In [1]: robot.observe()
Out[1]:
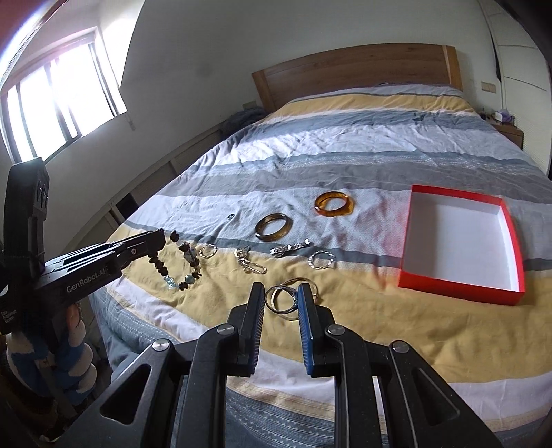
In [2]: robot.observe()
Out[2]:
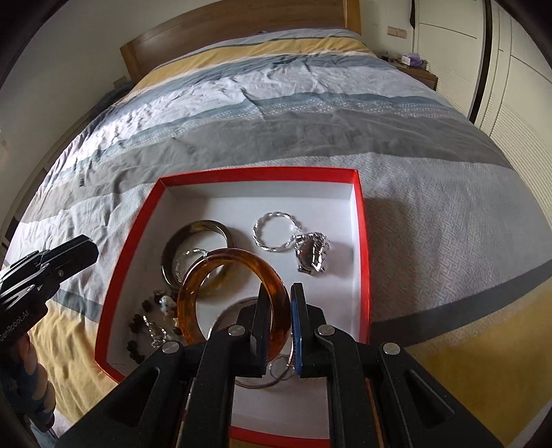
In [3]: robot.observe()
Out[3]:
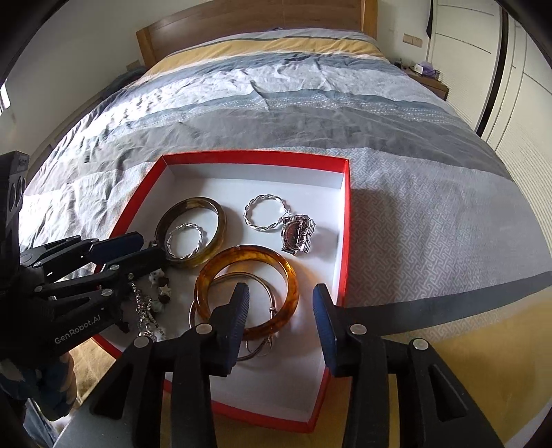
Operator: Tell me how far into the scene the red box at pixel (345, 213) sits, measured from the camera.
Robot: About 15.1 cm
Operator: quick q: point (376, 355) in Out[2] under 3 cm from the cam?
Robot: No
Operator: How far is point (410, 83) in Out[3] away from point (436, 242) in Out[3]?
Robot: About 64.3 cm
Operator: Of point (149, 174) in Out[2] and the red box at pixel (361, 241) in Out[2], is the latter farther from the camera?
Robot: No
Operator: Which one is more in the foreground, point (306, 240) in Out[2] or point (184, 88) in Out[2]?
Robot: Point (306, 240) in Out[2]
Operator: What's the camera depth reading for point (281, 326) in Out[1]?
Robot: About 26.6 cm
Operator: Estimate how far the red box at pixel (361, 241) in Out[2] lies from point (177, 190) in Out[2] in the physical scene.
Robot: About 19.2 cm
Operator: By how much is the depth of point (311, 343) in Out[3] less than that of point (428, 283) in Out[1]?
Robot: 8.0 cm
